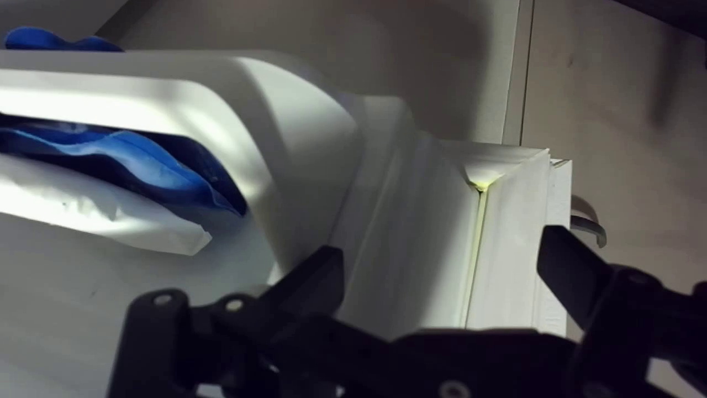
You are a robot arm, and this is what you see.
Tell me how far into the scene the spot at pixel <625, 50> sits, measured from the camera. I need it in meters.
roughly 1.214 m
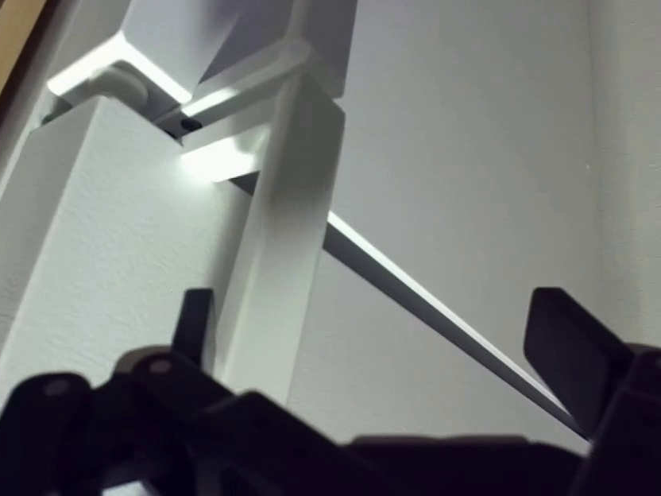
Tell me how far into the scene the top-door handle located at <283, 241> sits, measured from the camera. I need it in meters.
roughly 0.185 m
